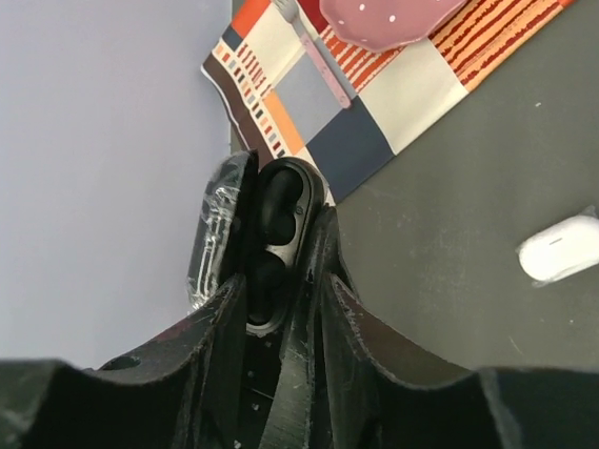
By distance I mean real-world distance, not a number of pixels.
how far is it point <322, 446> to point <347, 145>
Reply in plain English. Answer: The Euclidean distance from point <322, 446> to point <347, 145> measures 14.6 inches.
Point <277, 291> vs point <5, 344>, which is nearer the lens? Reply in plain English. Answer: Comparing point <277, 291> with point <5, 344>, the nearer to the camera is point <277, 291>.
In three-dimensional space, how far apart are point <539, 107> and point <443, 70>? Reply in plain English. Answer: The direct distance between point <539, 107> and point <443, 70> works out to 3.8 inches.
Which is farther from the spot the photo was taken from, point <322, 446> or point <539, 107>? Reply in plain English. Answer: Of point <322, 446> and point <539, 107>, the one sitting further away is point <539, 107>.
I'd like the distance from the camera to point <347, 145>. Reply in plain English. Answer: The estimated depth of point <347, 145> from the camera is 18.9 inches.
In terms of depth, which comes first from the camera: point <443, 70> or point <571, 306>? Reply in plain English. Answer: In the comparison between point <443, 70> and point <571, 306>, the closer to the camera is point <571, 306>.
